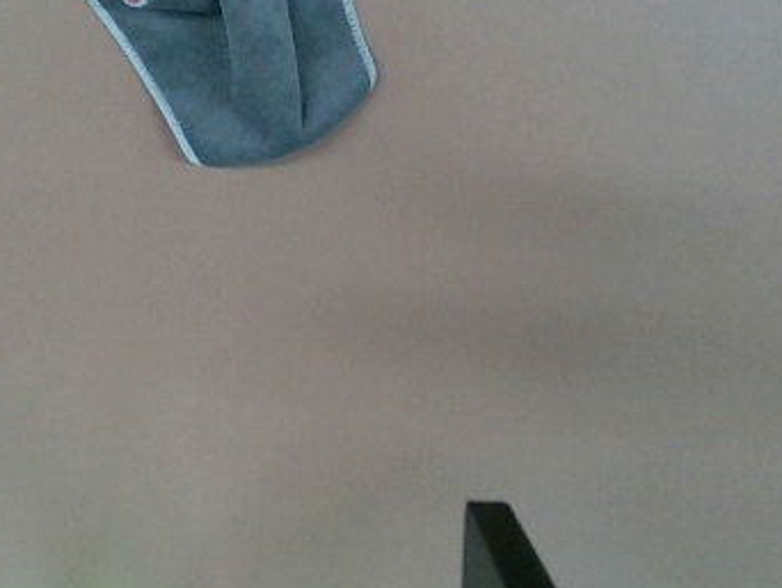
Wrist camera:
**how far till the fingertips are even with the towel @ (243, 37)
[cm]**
Roughly 41.0 cm ahead of the tips.

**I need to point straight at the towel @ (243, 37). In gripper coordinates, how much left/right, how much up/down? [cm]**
Shift 0.3 cm left and 11.2 cm up.

